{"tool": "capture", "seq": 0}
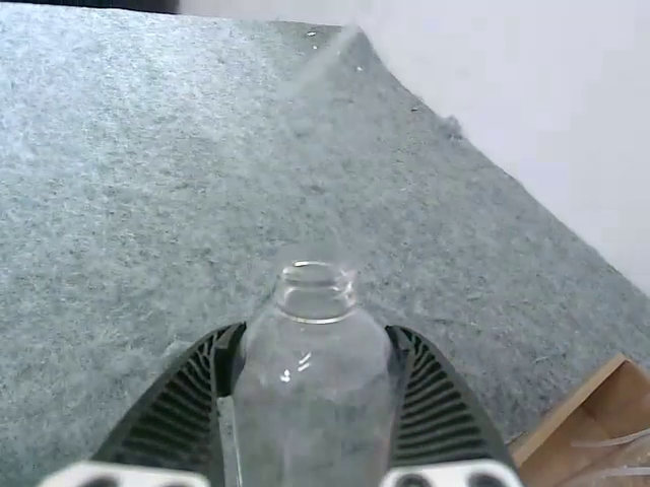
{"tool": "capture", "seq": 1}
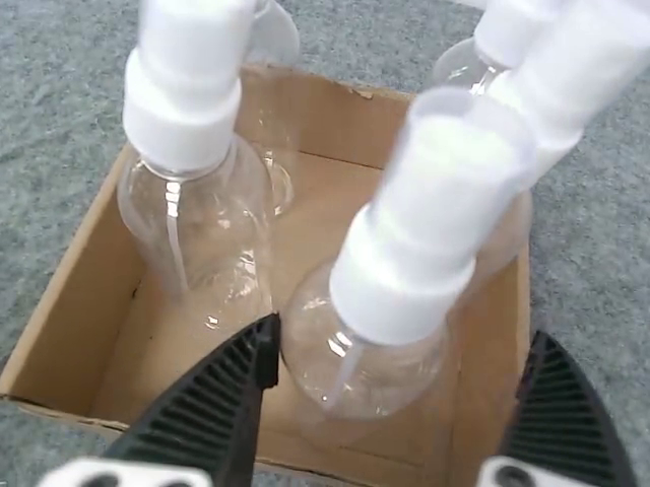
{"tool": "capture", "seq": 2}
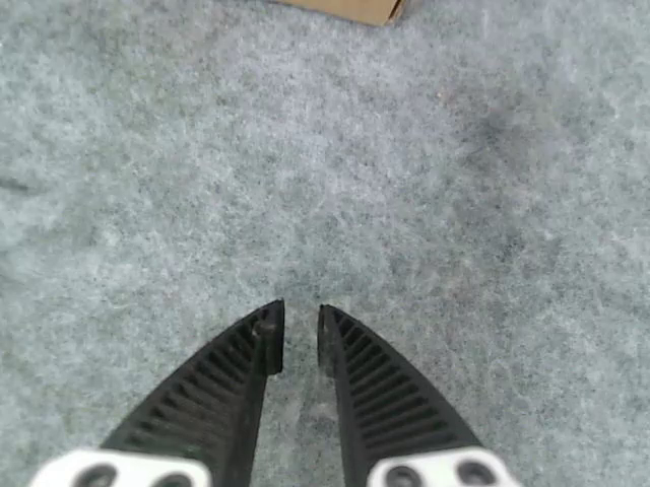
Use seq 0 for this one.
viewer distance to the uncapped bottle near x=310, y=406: 11.4 cm
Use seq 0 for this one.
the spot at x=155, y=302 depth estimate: 25.3 cm
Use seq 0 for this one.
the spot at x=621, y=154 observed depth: 37.9 cm
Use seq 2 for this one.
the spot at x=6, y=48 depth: 16.2 cm
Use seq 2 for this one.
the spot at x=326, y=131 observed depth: 17.5 cm
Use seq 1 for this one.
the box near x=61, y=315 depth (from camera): 14.8 cm
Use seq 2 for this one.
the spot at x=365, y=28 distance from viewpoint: 18.1 cm
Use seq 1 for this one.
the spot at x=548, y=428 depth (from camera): 8.7 cm
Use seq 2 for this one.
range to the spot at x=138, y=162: 16.5 cm
